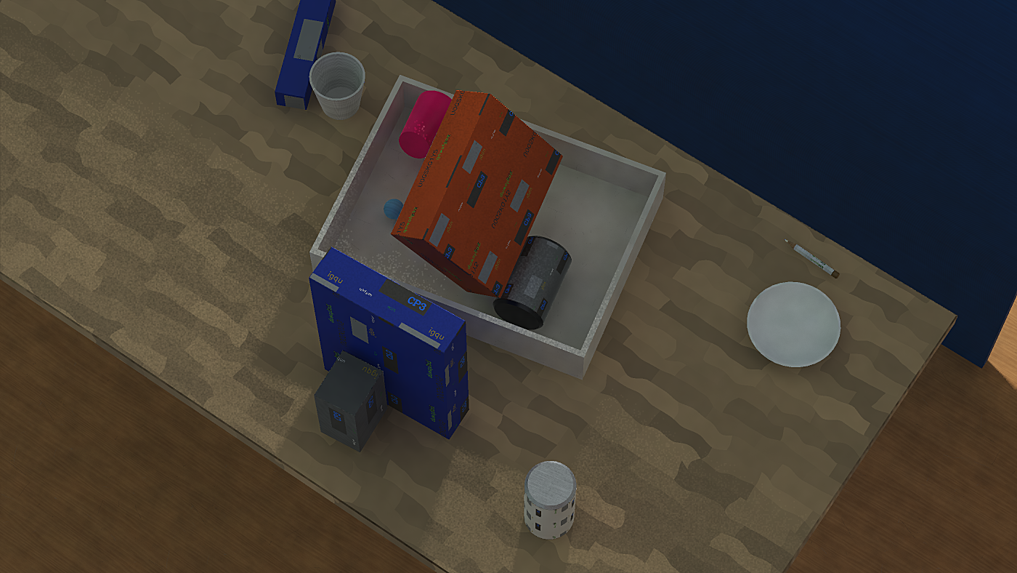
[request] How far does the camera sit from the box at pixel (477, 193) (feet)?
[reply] 10.3 ft
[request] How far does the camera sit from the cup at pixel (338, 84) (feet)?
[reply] 11.2 ft
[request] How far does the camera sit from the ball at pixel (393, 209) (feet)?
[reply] 10.8 ft
